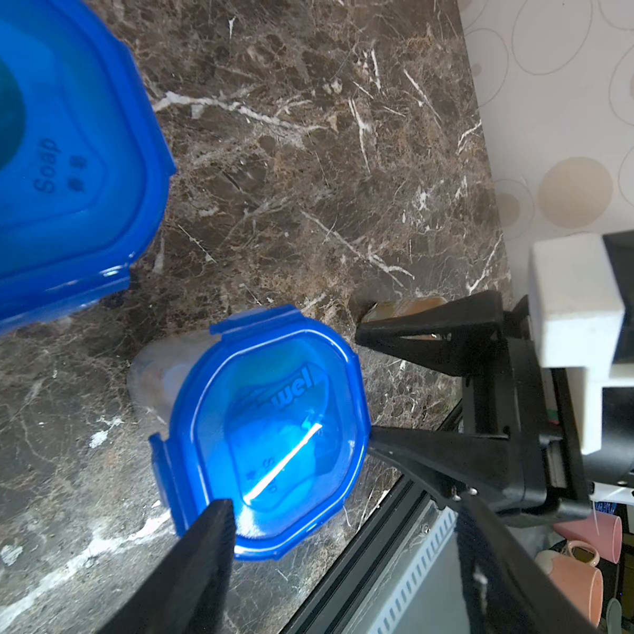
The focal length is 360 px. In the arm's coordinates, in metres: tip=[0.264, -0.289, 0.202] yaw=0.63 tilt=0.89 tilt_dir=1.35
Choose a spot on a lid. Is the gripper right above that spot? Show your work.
Lid: at (10, 166)
Spot straight below the gripper: (255, 469)
Error right in the image ≈ -0.070 m
Error up in the image ≈ 0.083 m
Image right, in the arm's axes = (cos(yaw), sin(yaw)) = (cos(0.63), sin(0.63)) = (0.808, 0.589)
Image up, in the arm's axes = (-sin(yaw), cos(yaw)) = (-0.589, 0.808)
Move = error right · image right + error up · image up = -0.070 · (0.808, 0.589) + 0.083 · (-0.589, 0.808) = (-0.105, 0.026) m
Goal = tip + move = (0.264, -0.289) + (-0.105, 0.026) = (0.159, -0.263) m
Distance to move = √((-0.105)² + 0.026²) = 0.108 m
Lined up (within 0.02 m)? 0.108 ≥ 0.02, so no
